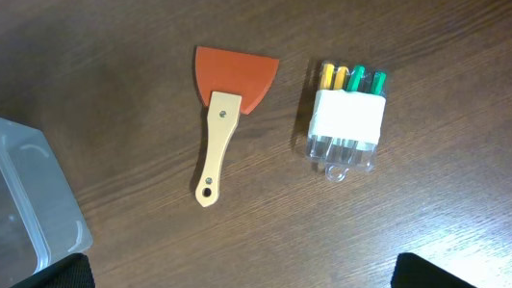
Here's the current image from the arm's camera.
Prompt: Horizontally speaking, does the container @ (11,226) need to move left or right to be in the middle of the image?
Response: right

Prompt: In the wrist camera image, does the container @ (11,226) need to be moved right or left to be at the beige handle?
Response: right

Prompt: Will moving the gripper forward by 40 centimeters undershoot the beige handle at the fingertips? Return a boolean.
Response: false

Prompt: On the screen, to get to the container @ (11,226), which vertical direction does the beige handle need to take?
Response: down

